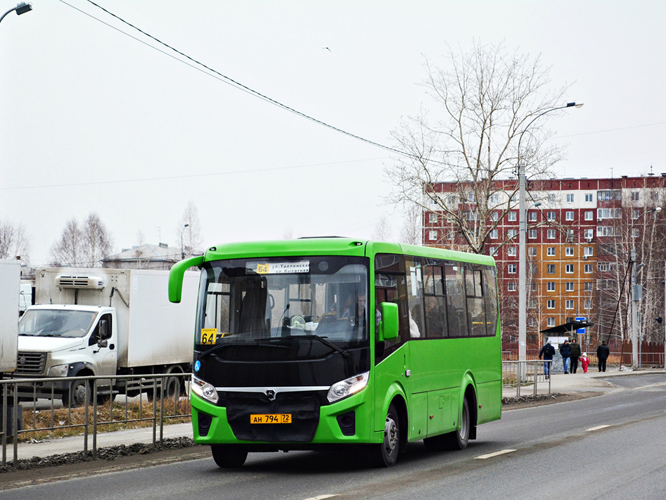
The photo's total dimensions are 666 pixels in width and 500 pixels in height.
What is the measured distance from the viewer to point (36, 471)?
38.5 ft

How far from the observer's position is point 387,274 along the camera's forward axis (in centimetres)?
1210

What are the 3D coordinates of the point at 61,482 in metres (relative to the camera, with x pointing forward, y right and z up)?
(10.79, -3.04, -2.60)

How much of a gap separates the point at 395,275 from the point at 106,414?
4667 mm

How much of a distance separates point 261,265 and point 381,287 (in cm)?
148

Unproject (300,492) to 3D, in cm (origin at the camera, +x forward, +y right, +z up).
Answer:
(990, -33, -248)

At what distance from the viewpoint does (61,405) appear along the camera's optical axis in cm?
1284

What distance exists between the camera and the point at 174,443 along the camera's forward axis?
589 inches

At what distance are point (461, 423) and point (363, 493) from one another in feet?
16.8

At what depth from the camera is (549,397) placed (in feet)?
98.7

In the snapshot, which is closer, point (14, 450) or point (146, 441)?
point (14, 450)

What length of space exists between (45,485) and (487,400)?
777cm

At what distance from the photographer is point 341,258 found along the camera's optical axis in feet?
38.3

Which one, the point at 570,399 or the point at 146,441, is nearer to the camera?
the point at 146,441

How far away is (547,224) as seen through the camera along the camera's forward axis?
124 ft

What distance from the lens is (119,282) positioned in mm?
24151

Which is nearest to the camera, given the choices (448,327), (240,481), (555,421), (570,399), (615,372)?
(240,481)

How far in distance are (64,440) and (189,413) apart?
3245mm

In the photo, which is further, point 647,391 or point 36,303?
point 647,391

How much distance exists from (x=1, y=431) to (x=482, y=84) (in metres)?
30.1

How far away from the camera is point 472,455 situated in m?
13.7

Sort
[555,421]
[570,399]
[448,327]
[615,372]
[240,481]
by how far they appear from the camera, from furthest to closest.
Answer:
[615,372] > [570,399] > [555,421] > [448,327] > [240,481]

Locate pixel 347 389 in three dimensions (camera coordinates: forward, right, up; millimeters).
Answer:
(11167, 164, -1605)
